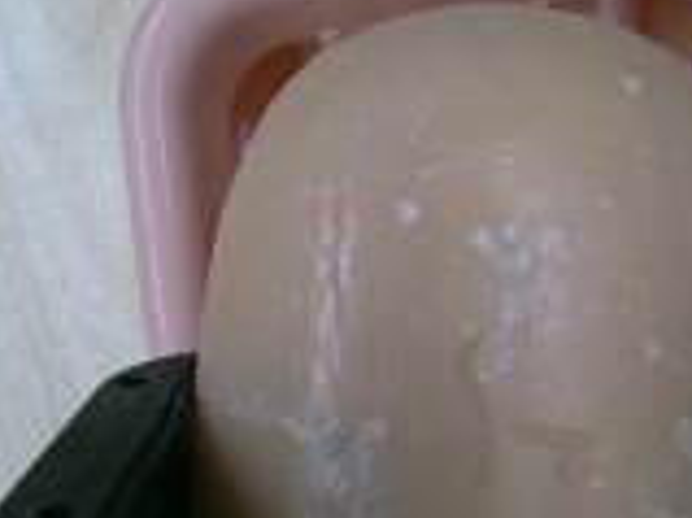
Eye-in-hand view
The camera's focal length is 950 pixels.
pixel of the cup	no cup in view
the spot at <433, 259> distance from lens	2.9 inches
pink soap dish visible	1
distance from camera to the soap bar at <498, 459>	2.8 inches
